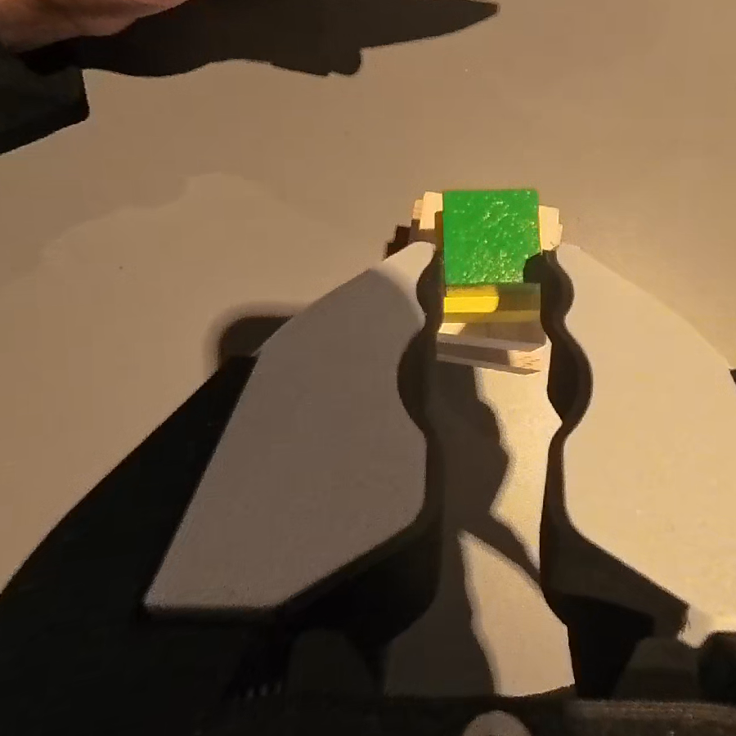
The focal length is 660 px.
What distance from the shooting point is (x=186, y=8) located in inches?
11.09

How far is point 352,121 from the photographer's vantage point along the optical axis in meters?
0.272

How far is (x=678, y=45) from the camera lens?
0.254 m

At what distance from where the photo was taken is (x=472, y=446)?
0.263 metres

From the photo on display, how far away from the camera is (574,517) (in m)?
0.070

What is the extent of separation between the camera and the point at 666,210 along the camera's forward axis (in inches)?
9.99

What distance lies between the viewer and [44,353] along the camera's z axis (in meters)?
0.285

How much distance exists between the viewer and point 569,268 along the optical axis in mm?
108

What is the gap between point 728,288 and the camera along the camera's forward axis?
0.819 ft

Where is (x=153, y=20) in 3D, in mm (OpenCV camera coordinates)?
(-87, -148, 283)
